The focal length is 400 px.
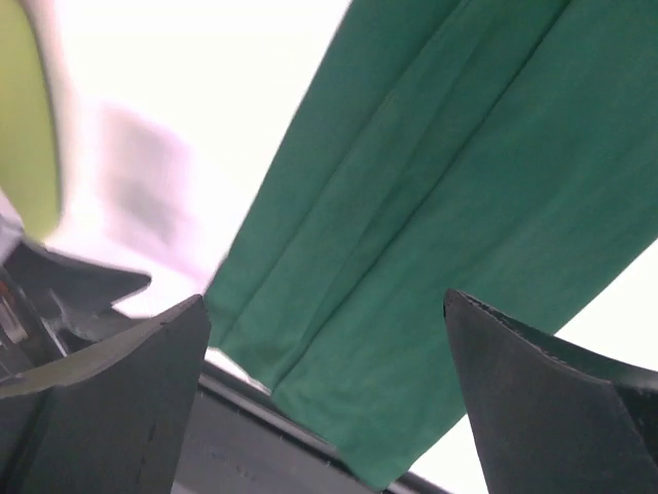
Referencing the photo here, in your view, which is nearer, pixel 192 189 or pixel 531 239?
pixel 531 239

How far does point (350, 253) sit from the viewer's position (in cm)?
30.5

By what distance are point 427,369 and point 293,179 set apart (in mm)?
179

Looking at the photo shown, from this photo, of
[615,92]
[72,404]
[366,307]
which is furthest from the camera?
[366,307]

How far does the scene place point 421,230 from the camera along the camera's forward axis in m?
0.29

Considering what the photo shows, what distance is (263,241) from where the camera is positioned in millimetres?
322

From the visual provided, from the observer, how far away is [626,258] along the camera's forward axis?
0.25 m

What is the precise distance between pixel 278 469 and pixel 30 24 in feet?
1.45

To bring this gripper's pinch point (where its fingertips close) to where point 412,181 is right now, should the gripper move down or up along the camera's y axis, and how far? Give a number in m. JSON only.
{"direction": "up", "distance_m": 0.064}

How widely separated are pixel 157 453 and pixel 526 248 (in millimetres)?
248

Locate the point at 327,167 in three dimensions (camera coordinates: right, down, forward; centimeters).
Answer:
(-0.3, -6.0, 29.4)

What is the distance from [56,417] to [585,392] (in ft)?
0.29

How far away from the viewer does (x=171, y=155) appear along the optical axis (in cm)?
33.0

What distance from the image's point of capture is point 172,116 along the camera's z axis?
32.1 centimetres

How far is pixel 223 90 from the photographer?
30.5 cm

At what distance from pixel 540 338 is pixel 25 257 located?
269mm

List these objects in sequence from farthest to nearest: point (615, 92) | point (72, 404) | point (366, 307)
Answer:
point (366, 307) → point (615, 92) → point (72, 404)

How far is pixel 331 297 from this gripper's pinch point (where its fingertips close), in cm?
17.2

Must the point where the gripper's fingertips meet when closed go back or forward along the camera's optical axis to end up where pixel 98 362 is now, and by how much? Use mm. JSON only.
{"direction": "back", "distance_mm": 64}

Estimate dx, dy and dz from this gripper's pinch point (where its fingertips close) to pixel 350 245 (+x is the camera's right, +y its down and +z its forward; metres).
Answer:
(0.015, -0.021, 0.154)

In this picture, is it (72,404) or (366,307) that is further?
(366,307)

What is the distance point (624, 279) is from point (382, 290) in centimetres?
15.6

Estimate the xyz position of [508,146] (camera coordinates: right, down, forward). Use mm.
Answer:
(112, -66, 258)

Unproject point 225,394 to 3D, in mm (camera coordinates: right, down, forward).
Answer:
(-101, 137, 380)

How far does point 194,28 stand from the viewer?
299 millimetres

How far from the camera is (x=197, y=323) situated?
136mm

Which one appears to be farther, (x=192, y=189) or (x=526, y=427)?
(x=192, y=189)
